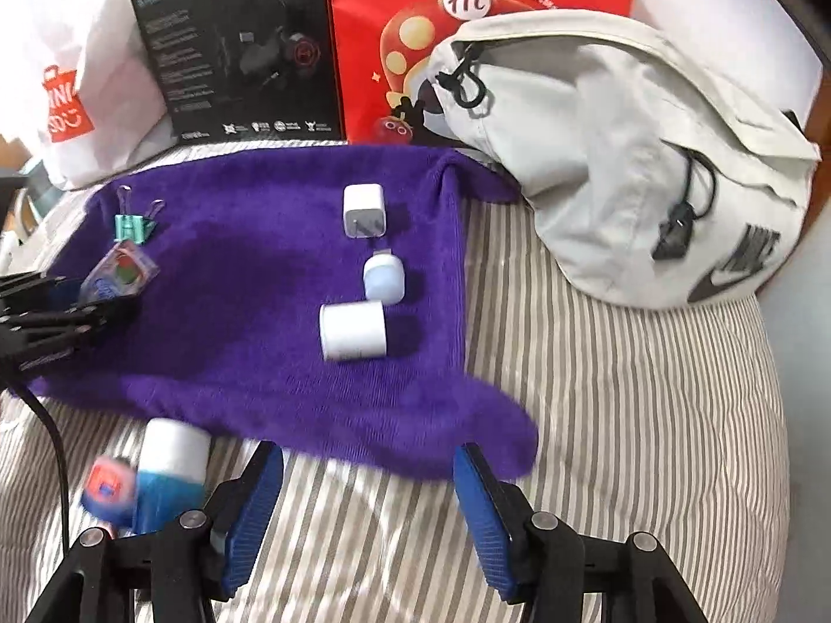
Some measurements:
If a spotlight crossed the photo starting at the right edge, would it light the white shopping bag near (105, 123) before or after lighting the centre?
A. after
B. before
A
Should a rope on the white shopping bag near (105, 123) be pulled leftwards to centre it in the frame?
A. yes
B. no
B
